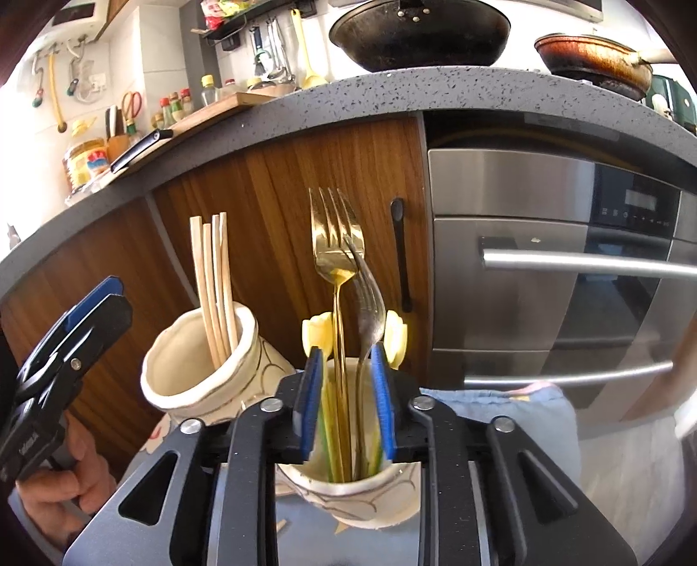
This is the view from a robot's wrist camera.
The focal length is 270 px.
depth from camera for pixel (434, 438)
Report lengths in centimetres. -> 6.1 cm
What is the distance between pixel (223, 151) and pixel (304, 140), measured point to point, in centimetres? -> 10.2 cm
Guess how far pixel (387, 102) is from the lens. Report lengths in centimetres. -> 19.8 cm
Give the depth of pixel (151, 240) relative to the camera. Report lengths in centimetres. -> 40.3 cm
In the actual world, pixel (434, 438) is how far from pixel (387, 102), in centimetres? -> 24.9 cm
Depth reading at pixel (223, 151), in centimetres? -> 27.0 cm
